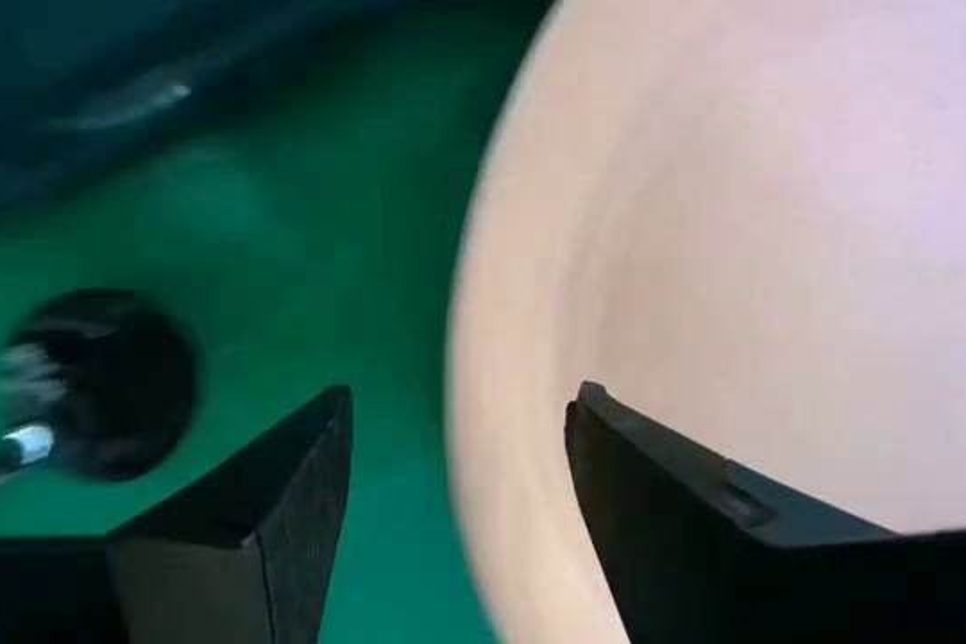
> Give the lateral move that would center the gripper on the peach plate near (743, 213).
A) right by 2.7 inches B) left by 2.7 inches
A
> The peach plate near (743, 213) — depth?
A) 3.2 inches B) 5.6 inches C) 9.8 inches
B
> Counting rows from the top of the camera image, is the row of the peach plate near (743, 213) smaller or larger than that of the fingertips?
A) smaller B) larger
A
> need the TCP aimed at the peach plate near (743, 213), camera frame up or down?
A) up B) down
A
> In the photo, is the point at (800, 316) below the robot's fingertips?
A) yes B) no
B
